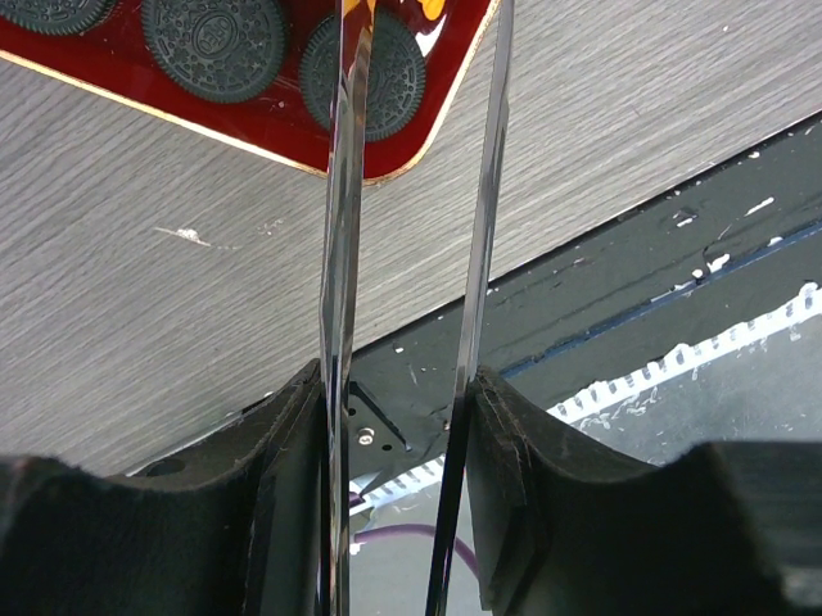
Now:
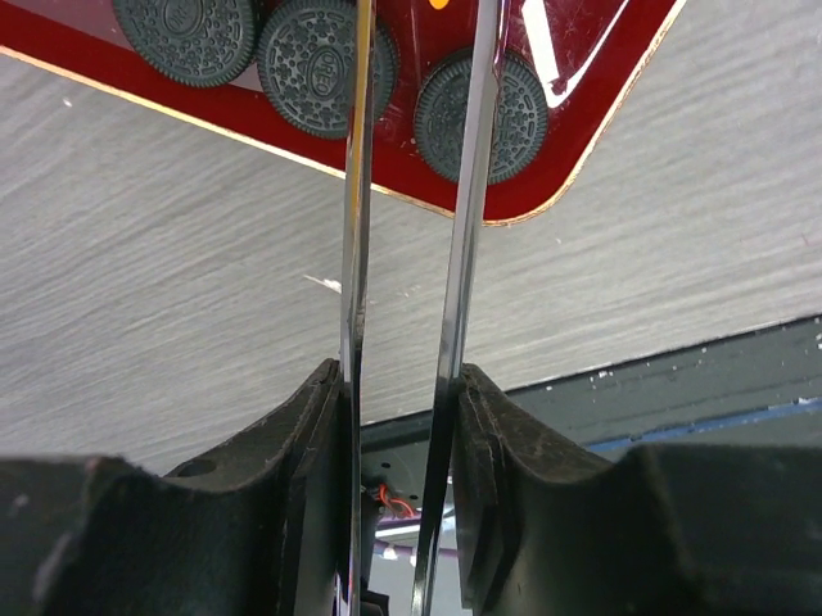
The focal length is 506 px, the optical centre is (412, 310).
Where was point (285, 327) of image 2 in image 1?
[149, 295]
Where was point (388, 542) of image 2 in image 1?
hidden
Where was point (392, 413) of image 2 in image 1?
[288, 379]
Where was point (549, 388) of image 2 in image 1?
[440, 317]
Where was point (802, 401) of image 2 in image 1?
[677, 287]
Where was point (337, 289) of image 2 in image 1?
[193, 238]
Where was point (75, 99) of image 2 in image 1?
out of view
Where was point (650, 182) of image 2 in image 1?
[481, 68]
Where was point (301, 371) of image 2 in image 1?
[178, 346]
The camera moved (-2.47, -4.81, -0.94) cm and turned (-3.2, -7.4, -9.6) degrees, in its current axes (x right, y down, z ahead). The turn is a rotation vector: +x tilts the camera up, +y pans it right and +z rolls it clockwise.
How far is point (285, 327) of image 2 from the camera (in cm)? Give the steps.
In image 1: (149, 295)
Lens distortion: small
Corrected for the turn = (149, 295) rotated by (3.2, 7.4, 9.6) degrees = (234, 232)
Shift in y = 232 - 327 = -95 px
Pixels from centre = 232 - 310 = -78 px
Depth = (focal length × move down - pixels from centre × move ahead) / shift = (506 × (-4.81) - (-78) × (-0.94)) / (-95) = (-2433.86 - 73.32) / (-95) = -2507.18 / (-95) = 26.4 cm
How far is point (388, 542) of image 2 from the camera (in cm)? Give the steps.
In image 1: hidden, so can't triangulate
Depth ≈ 40.0 cm
